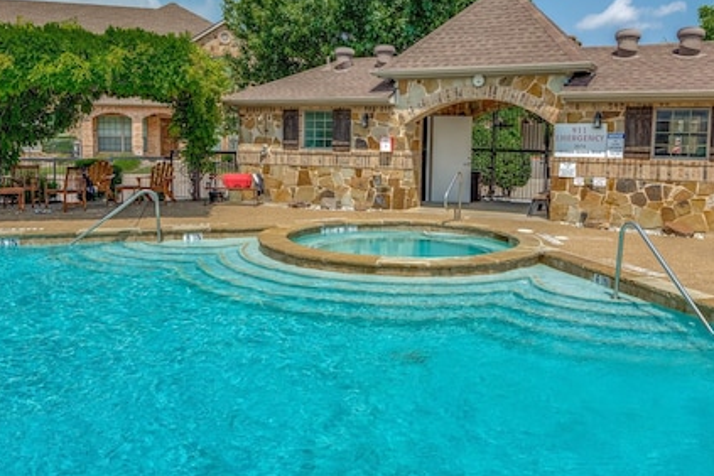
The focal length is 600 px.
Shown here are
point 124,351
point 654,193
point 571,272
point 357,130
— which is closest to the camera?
point 124,351

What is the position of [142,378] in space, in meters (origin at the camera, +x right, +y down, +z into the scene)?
(-2.02, 1.32, 5.72)

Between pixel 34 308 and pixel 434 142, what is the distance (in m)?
10.9

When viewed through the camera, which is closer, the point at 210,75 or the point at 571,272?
the point at 571,272

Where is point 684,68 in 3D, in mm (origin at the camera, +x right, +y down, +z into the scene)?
(6610, -3432, 11812)

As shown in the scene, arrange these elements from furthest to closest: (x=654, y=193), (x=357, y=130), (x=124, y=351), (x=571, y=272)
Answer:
1. (x=357, y=130)
2. (x=654, y=193)
3. (x=571, y=272)
4. (x=124, y=351)

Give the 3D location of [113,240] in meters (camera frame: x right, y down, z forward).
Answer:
(-4.50, 0.03, 11.05)

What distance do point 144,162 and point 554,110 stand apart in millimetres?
22614

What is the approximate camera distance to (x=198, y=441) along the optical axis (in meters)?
4.70

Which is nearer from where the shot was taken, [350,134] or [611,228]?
[611,228]

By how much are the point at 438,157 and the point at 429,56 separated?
127 inches

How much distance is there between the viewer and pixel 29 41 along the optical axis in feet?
37.0

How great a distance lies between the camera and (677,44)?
12926mm

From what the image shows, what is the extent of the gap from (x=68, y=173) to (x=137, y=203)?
1.73 metres

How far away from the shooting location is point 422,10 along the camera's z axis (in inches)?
782

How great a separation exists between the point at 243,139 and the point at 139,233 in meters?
5.43

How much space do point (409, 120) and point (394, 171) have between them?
1267 mm

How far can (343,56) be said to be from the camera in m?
16.5

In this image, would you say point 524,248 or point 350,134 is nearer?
point 524,248

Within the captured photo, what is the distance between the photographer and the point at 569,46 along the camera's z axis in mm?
12612

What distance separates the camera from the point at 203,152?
1510 centimetres

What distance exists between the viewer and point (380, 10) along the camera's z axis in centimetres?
1934

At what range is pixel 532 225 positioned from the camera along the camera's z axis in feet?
40.6
